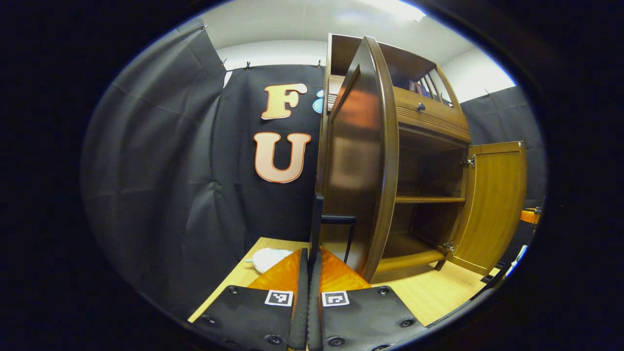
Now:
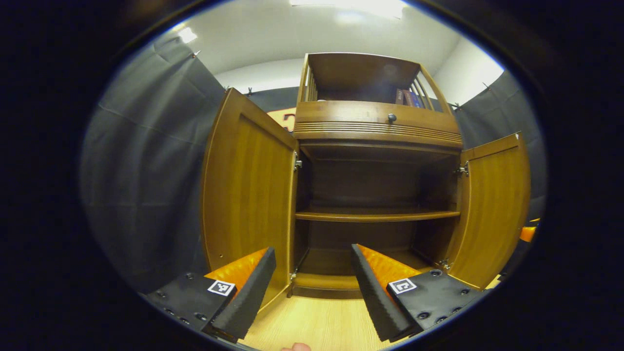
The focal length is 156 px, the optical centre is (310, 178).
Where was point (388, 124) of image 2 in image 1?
[417, 111]
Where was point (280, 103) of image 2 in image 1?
[280, 79]
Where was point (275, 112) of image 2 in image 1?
[275, 87]
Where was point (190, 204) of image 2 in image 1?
[177, 187]
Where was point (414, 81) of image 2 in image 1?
[426, 76]
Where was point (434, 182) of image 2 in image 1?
[437, 170]
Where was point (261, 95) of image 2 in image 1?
[259, 70]
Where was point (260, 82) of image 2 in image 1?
[257, 58]
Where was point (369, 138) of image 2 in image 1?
[400, 121]
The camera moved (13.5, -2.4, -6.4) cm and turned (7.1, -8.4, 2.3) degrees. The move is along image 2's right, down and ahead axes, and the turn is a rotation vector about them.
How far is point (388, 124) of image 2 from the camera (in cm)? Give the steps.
Same point in image 1: (417, 111)
Lens distortion: too large to triangulate
Estimated depth ≈ 40.4 cm
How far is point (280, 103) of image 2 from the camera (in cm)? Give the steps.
Same point in image 1: (280, 79)
Lens distortion: too large to triangulate
Estimated depth ≈ 104.2 cm
